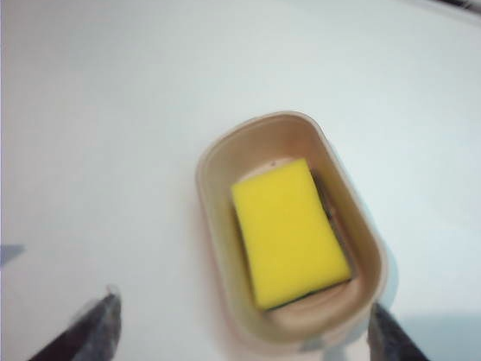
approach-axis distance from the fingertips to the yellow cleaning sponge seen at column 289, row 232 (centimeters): 15.9
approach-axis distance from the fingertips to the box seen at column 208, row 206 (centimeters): 18.1
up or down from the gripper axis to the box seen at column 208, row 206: down
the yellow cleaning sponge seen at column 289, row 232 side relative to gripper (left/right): right
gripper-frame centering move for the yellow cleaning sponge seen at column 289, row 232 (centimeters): 1.2 to the right, 12.5 down
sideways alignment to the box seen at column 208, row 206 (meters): 0.053 to the left
